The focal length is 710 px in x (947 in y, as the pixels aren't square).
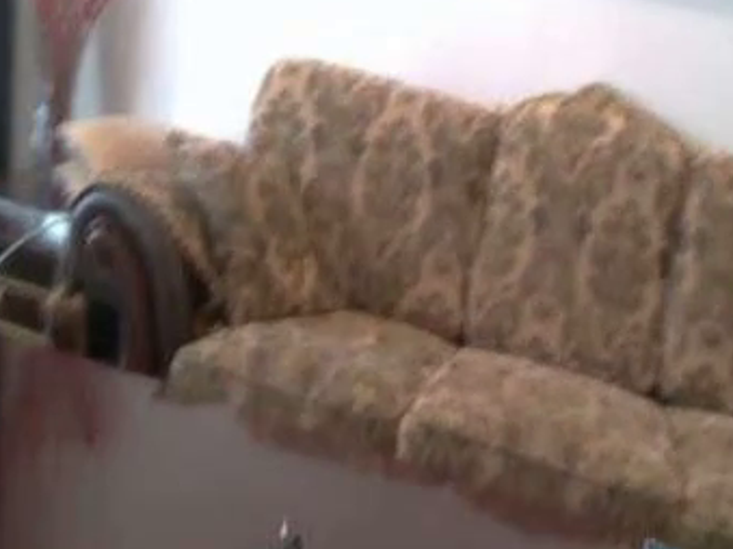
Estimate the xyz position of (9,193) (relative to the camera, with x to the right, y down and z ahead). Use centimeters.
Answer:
(-111.2, -18.6, 231.4)

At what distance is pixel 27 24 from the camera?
282.1 cm

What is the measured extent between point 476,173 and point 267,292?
2.174 feet

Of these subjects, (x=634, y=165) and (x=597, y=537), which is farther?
(x=634, y=165)

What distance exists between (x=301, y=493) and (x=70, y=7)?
6.848ft

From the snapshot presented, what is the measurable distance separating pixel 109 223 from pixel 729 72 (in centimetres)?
174.3

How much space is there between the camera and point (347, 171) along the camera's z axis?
6.849 feet

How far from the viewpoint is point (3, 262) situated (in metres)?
1.85

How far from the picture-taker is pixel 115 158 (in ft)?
6.86

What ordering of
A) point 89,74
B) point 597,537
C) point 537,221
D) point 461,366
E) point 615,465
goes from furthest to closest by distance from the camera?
point 89,74 → point 537,221 → point 461,366 → point 615,465 → point 597,537

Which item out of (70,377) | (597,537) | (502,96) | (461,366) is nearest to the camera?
(597,537)

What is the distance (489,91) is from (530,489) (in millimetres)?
1213

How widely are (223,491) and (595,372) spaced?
1240 mm

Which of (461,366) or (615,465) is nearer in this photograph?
(615,465)

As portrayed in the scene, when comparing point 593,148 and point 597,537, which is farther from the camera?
point 593,148

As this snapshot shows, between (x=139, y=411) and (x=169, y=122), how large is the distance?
170.3 cm

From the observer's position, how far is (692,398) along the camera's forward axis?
5.757 ft

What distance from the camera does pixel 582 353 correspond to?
6.089 feet

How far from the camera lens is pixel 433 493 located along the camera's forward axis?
0.99 metres

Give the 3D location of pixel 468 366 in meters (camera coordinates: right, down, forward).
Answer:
(0.252, 0.171, 1.720)

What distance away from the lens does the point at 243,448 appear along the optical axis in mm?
1017

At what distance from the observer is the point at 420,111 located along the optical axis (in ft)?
6.75

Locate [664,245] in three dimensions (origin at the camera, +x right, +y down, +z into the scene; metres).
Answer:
(0.806, -0.060, 1.843)
